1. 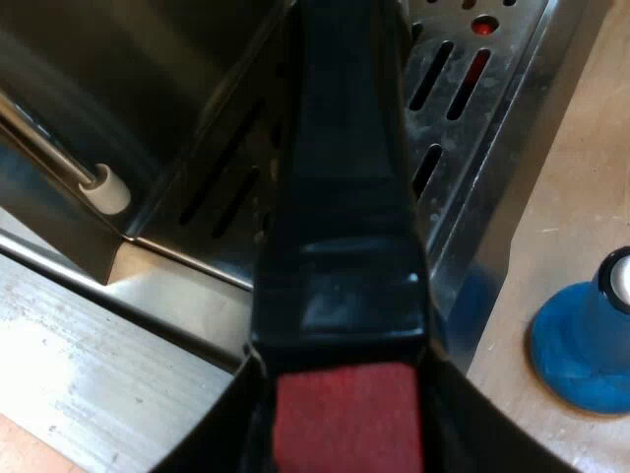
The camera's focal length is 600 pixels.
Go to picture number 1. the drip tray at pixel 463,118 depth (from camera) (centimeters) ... 22.9
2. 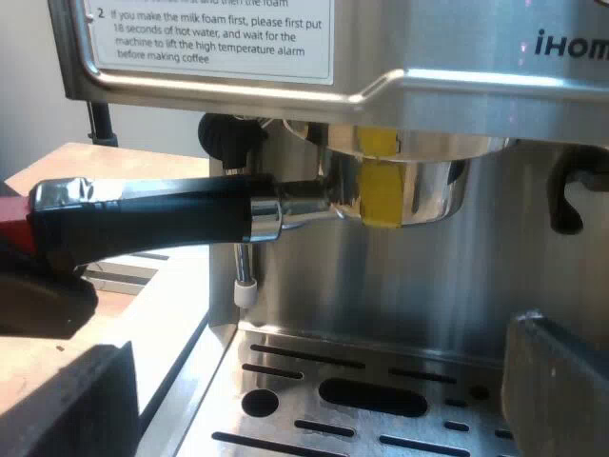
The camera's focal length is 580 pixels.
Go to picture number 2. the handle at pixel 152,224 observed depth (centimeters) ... 20.1
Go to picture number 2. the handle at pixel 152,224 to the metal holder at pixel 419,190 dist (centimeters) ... 9.7
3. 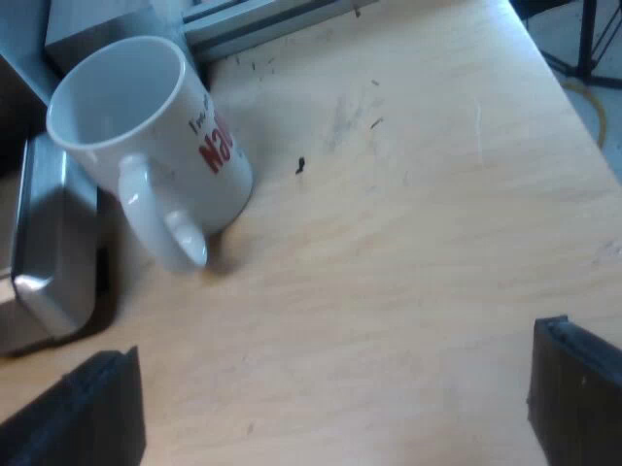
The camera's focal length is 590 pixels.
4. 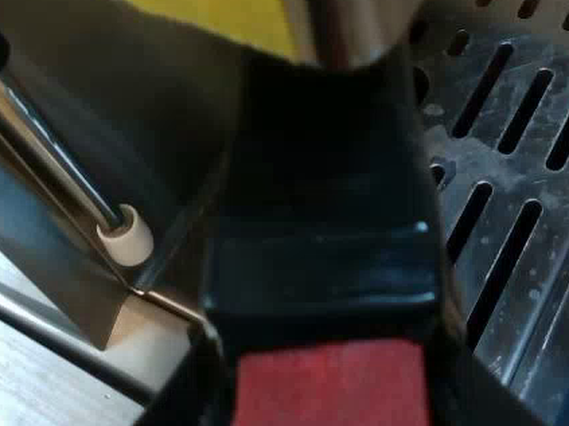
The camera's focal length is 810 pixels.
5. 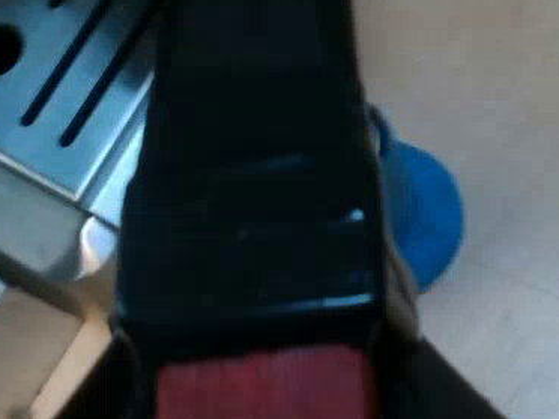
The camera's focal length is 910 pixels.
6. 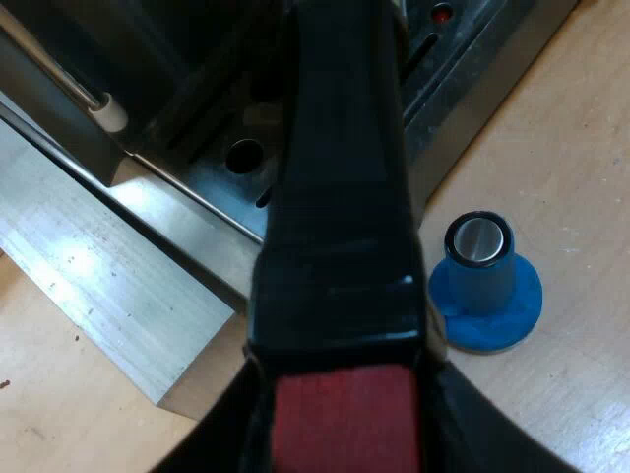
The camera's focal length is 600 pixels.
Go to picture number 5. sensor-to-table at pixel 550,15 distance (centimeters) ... 30.0
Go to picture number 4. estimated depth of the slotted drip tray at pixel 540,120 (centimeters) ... 26.2
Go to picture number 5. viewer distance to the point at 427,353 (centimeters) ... 10.1
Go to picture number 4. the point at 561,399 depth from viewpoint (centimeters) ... 22.0
